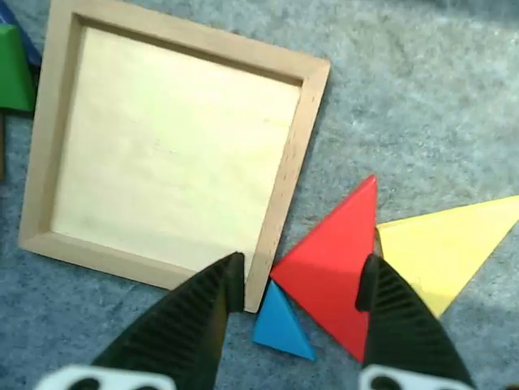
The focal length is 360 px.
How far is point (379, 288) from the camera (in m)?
0.107
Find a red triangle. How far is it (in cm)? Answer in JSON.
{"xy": [319, 272], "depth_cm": 17.1}
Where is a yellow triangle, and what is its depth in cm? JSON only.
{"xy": [436, 249], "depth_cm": 16.9}
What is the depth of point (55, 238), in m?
0.177
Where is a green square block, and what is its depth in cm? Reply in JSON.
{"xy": [17, 87], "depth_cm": 15.8}
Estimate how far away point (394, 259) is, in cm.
17.1
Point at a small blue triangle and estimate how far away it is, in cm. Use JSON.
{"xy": [278, 331], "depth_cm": 17.9}
